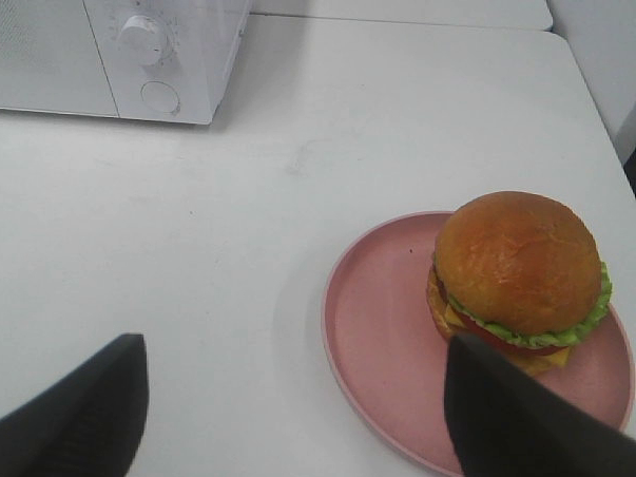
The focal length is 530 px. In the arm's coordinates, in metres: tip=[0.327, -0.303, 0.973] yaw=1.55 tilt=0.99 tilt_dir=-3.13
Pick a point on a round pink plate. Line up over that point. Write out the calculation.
Round pink plate: pixel (384, 339)
Where the gripper would land: below the image
Gap right in the image ≈ 0.056 m
Gap up in the image ≈ 0.112 m
Image right, in the arm's axes = (cos(yaw), sin(yaw)) = (cos(1.55), sin(1.55)) = (0.021, 1.000)
Image up, in the arm's axes = (-sin(yaw), cos(yaw)) = (-1.000, 0.021)
Move = gap right * image right + gap up * image up = 0.056 * (0.021, 1.000) + 0.112 * (-1.000, 0.021) = (-0.111, 0.058) m
New position = tip + move = (0.327, -0.303) + (-0.111, 0.058) = (0.216, -0.245) m
Distance to move = sqrt((-0.111)^2 + 0.058^2) = 0.125 m
Lined up already (within 0.02 m)? 0.125 >= 0.02, so no
